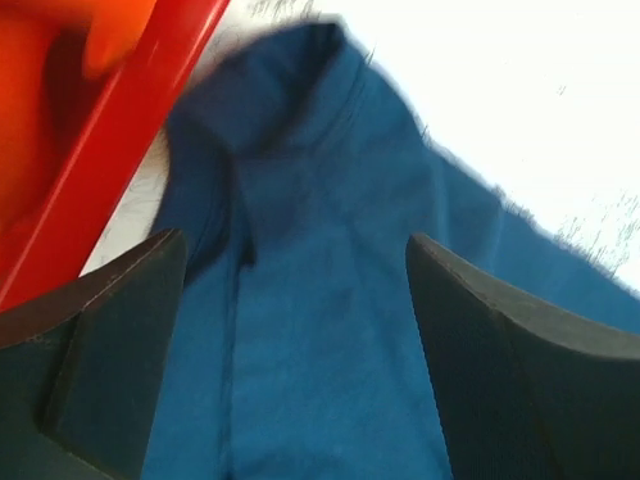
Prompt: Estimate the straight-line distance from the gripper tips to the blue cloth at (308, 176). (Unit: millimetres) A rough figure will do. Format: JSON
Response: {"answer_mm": 54}

